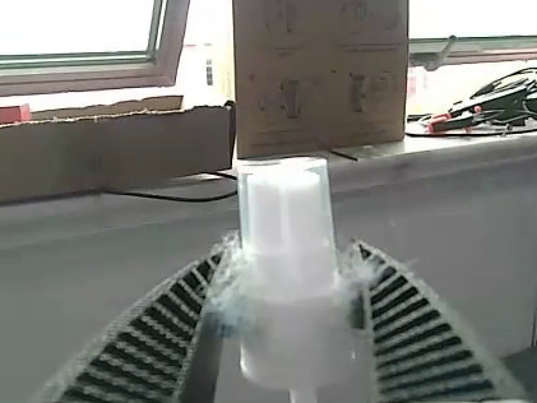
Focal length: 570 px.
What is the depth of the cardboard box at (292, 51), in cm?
56.7
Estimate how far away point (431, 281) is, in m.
0.606
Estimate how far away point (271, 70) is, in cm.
51.8
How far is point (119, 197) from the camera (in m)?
0.411
